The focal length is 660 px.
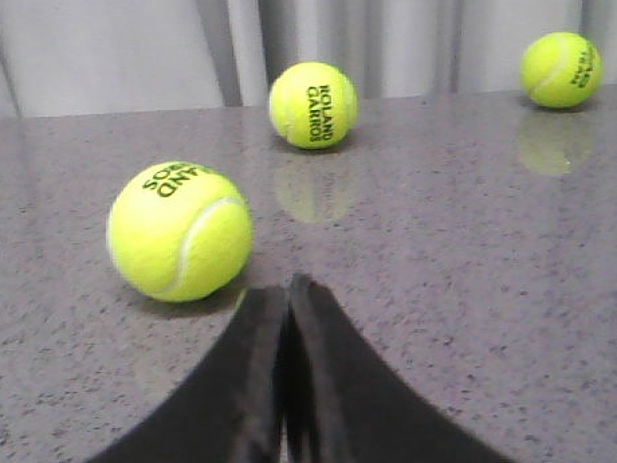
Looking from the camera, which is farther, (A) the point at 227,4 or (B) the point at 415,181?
(A) the point at 227,4

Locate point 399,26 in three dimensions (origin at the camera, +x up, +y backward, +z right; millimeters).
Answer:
(198, -626, 88)

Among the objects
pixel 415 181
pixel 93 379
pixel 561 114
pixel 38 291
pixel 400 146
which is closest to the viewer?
pixel 93 379

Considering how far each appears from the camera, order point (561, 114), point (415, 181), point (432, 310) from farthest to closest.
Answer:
point (561, 114) → point (415, 181) → point (432, 310)

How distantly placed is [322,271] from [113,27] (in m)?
0.382

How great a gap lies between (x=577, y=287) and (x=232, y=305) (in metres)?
0.167

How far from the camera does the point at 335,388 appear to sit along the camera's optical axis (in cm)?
8.3

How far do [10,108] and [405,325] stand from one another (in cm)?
49.9

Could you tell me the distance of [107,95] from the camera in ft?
2.077

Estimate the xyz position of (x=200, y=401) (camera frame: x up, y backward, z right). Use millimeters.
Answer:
(-20, -80, -13)

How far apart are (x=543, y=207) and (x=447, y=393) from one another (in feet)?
0.619

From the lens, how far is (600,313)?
30.9 centimetres

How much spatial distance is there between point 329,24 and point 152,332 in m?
0.409

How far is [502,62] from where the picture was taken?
648mm

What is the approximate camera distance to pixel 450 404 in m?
0.259

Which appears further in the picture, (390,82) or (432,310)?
(390,82)

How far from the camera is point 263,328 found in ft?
0.338

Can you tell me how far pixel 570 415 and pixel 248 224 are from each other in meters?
0.159

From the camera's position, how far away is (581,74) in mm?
553

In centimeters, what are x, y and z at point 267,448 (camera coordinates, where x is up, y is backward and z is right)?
(-2.5, -8.0, -0.5)

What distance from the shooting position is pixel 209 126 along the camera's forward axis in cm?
58.7

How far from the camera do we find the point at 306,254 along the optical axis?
1.210 feet

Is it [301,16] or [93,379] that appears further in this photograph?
[301,16]
